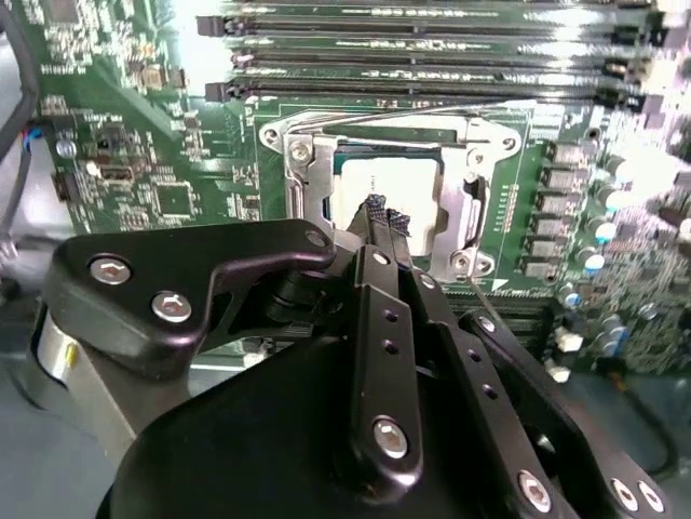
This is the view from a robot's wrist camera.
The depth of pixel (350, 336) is 8.6 centimeters.
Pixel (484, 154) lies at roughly 16.6 centimeters from the camera.
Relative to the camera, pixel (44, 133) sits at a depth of 15.9 centimeters.
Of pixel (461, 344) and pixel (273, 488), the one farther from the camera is pixel (461, 344).
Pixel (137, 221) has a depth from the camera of 19.5 centimeters.
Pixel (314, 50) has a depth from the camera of 15.3 centimeters.
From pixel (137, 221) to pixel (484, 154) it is 15.3 centimeters.
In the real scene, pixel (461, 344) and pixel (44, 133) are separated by 16.6 centimeters, point to point.
